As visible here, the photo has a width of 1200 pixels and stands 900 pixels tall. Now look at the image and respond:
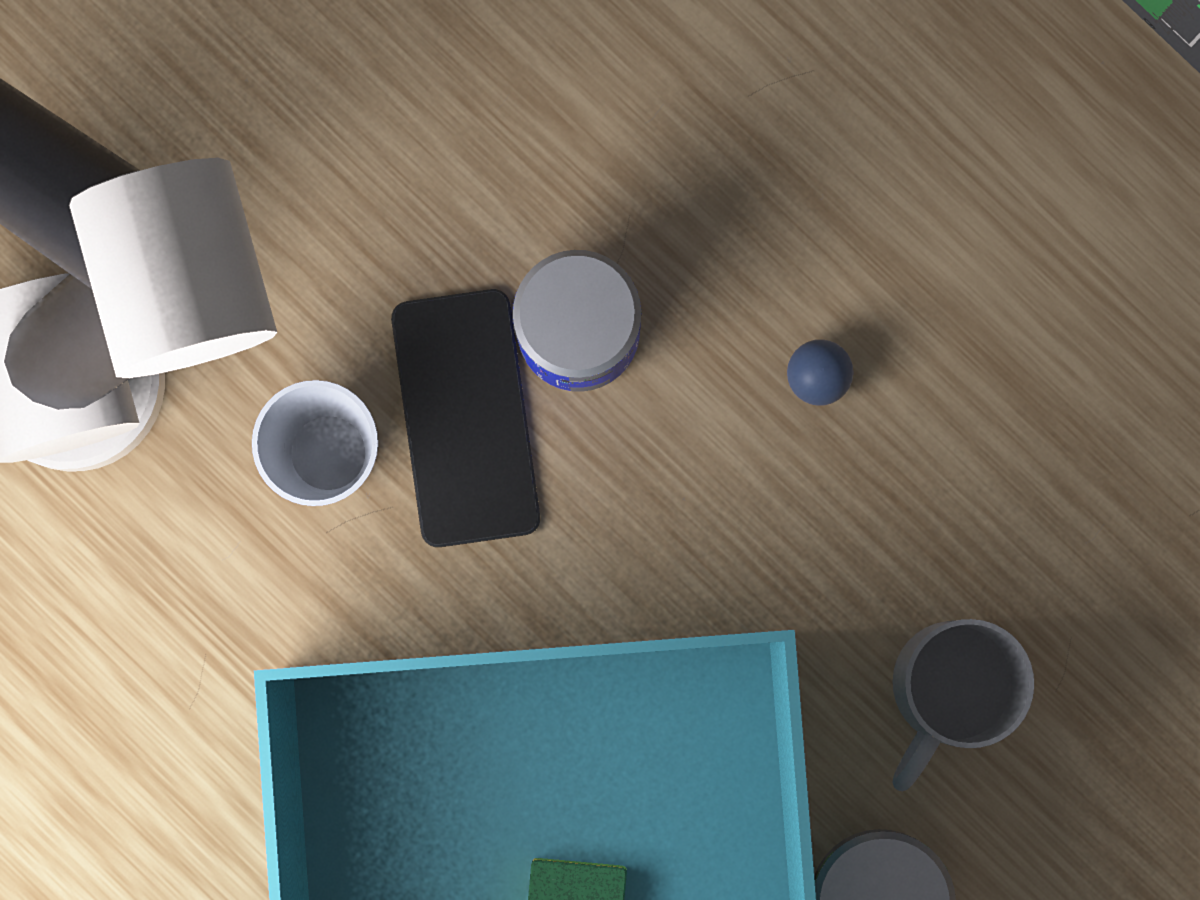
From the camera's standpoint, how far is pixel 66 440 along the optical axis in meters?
1.906

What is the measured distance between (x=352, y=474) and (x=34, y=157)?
0.365 metres

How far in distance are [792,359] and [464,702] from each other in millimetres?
286

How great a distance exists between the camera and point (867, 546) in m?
2.016

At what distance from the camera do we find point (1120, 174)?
2.030 metres

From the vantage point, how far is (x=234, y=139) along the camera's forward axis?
80.01 inches

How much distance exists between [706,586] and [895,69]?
336mm

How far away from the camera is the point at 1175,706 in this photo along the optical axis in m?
2.010

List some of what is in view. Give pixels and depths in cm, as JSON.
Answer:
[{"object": "can", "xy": [577, 320], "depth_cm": 191.4}, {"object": "ball", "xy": [820, 372], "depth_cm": 198.3}]

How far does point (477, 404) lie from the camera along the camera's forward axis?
79.27 inches

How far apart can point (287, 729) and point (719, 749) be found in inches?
10.31

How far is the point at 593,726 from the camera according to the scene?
6.583 feet

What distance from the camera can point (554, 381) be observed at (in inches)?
77.85

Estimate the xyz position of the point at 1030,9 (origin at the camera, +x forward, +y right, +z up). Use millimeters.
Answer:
(2036, 263, 269)

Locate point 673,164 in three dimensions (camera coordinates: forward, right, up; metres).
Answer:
(2.031, 0.045, 0.174)
